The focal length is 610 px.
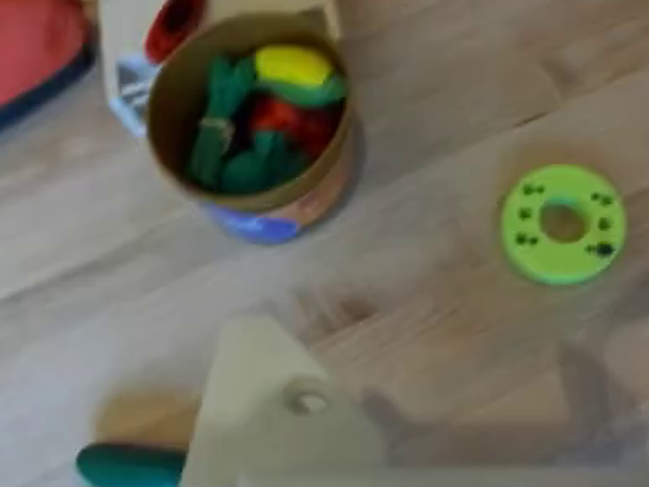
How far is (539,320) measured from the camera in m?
0.440

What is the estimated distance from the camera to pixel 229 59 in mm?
482

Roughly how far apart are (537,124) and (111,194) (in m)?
0.373

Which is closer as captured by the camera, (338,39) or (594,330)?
(594,330)

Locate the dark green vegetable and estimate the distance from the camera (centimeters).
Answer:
[129,472], 42.3 centimeters

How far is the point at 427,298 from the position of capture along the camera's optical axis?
1.514 feet

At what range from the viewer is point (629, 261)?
1.472ft

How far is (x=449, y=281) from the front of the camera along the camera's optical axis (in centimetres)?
46.5

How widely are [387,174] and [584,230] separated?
0.166 meters

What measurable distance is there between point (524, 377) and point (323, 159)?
211mm

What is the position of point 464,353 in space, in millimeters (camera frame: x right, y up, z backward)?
(103, -81, -439)

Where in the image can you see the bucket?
(251, 126)

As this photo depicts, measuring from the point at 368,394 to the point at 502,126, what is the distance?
0.838 feet

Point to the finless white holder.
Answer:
(273, 435)

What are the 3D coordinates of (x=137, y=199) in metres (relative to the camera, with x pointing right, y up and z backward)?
(-0.158, 0.037, -0.540)

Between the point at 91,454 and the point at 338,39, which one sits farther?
the point at 338,39

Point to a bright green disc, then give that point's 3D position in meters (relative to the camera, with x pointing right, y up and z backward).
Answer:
(562,225), at (0.188, 0.015, -0.464)

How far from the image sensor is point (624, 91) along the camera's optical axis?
51.4cm

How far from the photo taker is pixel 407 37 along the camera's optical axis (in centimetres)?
57.2

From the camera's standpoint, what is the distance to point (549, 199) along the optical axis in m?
0.463

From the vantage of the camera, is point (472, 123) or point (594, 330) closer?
point (594, 330)
